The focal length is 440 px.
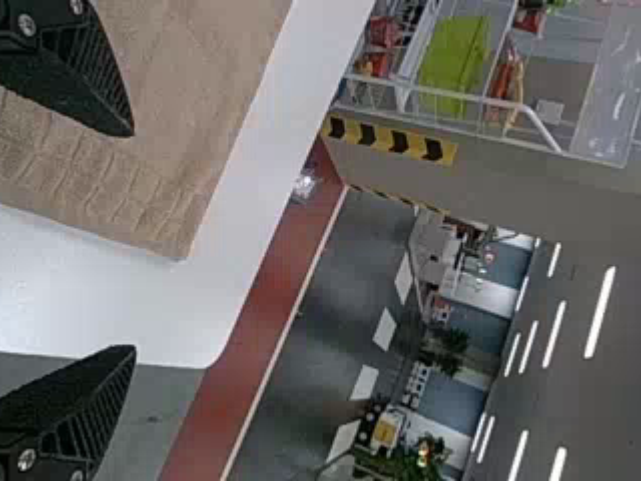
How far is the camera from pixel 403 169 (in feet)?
8.760

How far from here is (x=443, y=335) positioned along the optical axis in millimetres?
13813

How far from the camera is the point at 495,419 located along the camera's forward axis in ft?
35.890

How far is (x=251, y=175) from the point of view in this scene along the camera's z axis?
0.535m

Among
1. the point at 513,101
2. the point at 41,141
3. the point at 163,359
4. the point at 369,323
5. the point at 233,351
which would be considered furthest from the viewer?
the point at 369,323

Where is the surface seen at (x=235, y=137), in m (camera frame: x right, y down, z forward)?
(-0.090, -0.109, 0.455)

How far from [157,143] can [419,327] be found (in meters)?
11.974

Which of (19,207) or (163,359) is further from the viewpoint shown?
(163,359)

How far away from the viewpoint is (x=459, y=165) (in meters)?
2.355

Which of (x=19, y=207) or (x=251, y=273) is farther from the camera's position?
(x=251, y=273)

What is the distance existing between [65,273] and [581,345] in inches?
286.93

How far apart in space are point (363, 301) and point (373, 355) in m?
2.233

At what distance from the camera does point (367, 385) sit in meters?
7.403

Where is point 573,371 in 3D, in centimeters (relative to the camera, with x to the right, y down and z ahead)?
(354.7, 184.2, 619.4)

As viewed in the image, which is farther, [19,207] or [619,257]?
[619,257]

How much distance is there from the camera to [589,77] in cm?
224.8

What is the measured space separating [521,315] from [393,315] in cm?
609.4

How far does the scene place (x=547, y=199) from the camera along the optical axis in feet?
7.627

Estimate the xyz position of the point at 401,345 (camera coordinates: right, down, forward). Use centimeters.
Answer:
(178.7, 233.5, 972.9)

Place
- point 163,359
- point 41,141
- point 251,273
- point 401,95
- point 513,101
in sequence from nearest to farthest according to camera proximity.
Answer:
point 41,141
point 163,359
point 251,273
point 513,101
point 401,95

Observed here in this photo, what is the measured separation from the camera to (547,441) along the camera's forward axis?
6236mm

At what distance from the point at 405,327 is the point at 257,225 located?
9.338 m

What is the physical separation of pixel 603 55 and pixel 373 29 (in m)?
0.919
